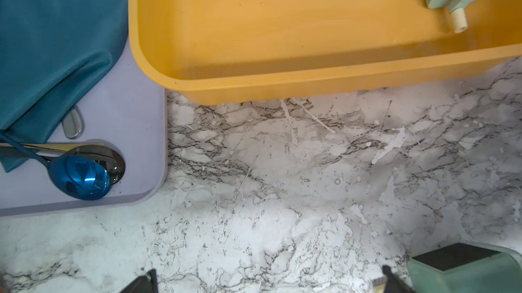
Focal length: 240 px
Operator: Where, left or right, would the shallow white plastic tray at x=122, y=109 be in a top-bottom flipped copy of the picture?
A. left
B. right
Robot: A
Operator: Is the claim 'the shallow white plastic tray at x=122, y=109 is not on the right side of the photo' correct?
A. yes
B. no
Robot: A
